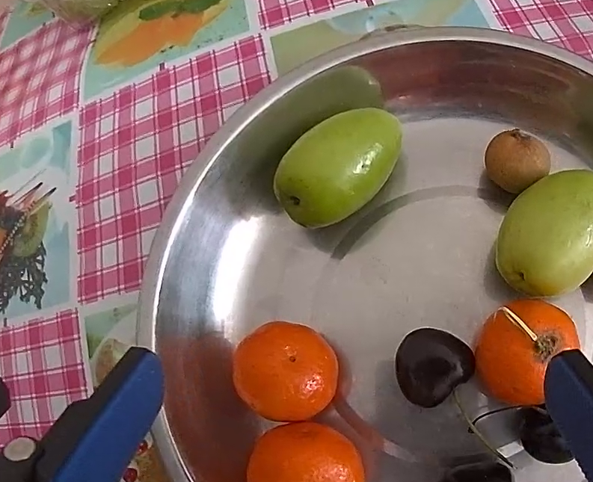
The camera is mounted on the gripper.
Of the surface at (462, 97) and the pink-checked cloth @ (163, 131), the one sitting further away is the pink-checked cloth @ (163, 131).
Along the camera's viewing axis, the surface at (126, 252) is 219 mm out.
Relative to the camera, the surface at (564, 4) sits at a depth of 199 mm.
